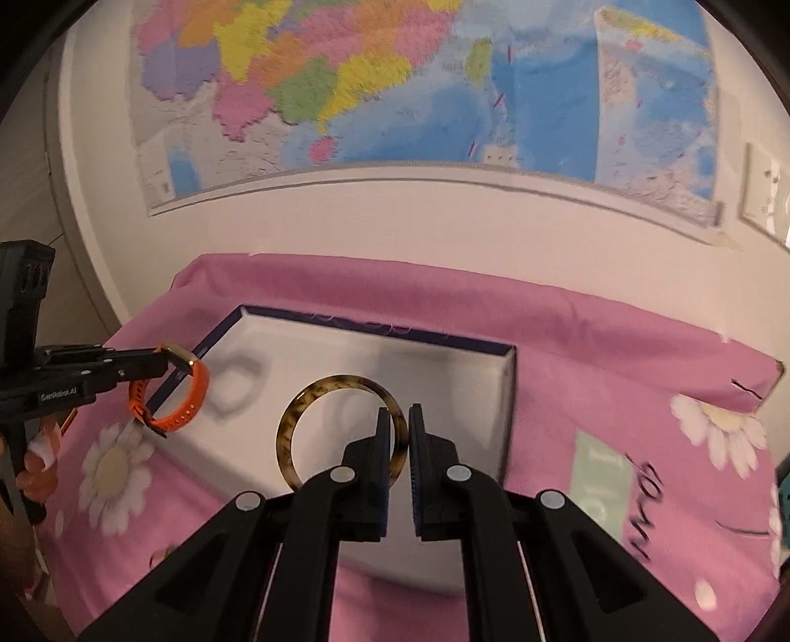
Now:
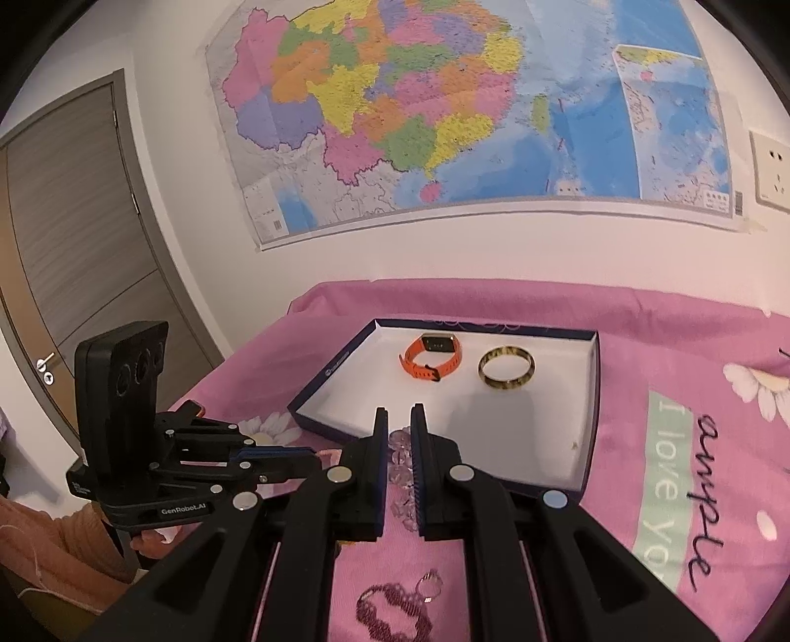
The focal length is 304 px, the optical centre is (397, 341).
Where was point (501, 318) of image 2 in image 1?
[394, 313]
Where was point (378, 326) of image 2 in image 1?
[245, 314]
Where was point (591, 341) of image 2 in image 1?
[506, 357]
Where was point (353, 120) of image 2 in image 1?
[249, 64]
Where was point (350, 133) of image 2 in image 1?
[243, 80]
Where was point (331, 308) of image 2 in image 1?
[210, 286]
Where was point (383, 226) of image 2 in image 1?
[266, 191]
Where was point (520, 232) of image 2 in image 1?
[427, 205]
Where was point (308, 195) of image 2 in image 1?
[194, 153]
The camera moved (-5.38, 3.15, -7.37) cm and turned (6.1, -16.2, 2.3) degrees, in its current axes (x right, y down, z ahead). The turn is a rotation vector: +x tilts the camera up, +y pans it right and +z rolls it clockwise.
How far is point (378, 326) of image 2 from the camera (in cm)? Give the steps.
In image 1: (245, 314)
Lens distortion: too large to triangulate
Depth ≈ 43.8 cm
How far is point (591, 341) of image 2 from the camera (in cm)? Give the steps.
In image 1: (506, 357)
Lens distortion: too large to triangulate
Depth ≈ 27.9 cm
